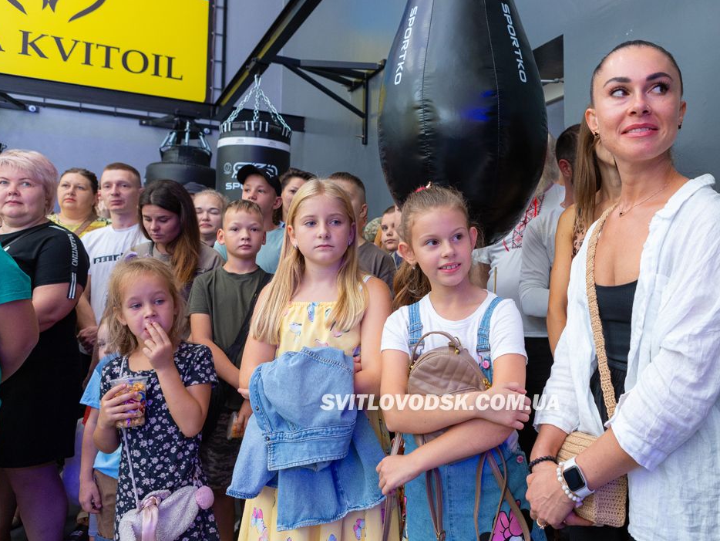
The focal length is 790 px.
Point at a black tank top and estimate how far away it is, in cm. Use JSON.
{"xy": [614, 337], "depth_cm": 162.7}
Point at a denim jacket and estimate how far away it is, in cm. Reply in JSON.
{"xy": [307, 441], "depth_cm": 191.7}
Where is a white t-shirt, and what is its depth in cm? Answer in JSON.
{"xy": [461, 330], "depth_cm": 191.6}
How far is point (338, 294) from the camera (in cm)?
219.6
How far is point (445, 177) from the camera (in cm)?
197.1
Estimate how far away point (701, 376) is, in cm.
143.6
